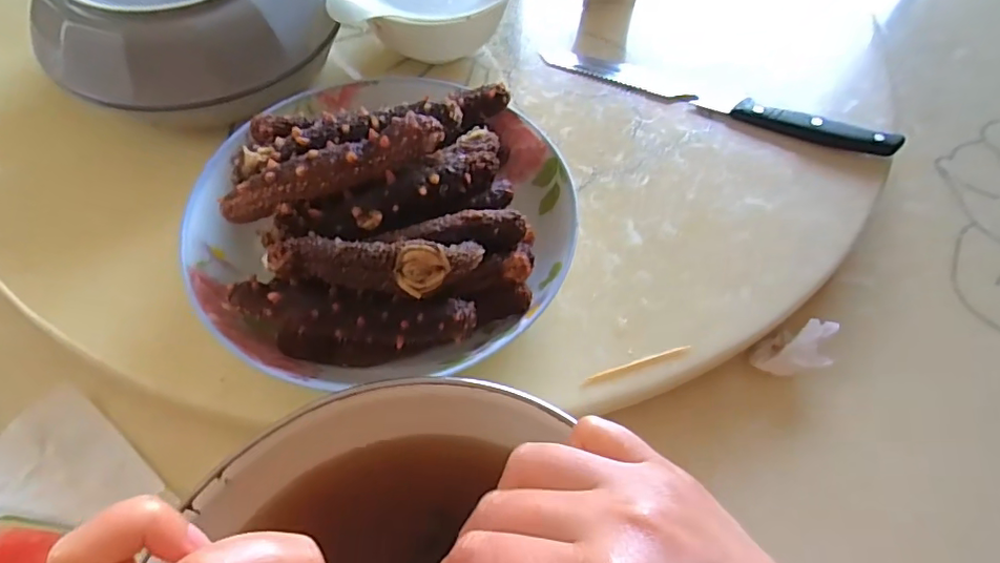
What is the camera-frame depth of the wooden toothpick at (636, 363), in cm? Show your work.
Edge pixels: (583, 382), (690, 347)
Actual size across the view ≈ 5.8 cm
Size in pixels = √((690 - 583)² + (382 - 347)²) = 113 px
Focal length ≈ 590 px
Distance from the camera = focal length · actual size / size in pixels = 590 · 5.8 / 113 = 30.3 cm
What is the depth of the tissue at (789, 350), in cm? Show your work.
Edge pixels: (751, 353), (838, 331)
Actual size across the view ≈ 5.0 cm
Size in pixels = √((838 - 751)² + (353 - 331)²) = 90 px
Distance from the camera = focal length · actual size / size in pixels = 590 · 5.0 / 90 = 32.8 cm
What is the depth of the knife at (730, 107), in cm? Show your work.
Edge pixels: (541, 57), (898, 149)
Actual size across the view ≈ 25.1 cm
Size in pixels = √((898 - 541)² + (149 - 57)²) = 369 px
Distance from the camera = focal length · actual size / size in pixels = 590 · 25.1 / 369 = 40.1 cm
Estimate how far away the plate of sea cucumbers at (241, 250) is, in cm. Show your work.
Edge pixels: (178, 233), (579, 233)
Actual size across the view ≈ 20.6 cm
Size in pixels = 579 - 178 = 401 px
Distance from the camera = focal length · actual size / size in pixels = 590 · 20.6 / 401 = 30.3 cm
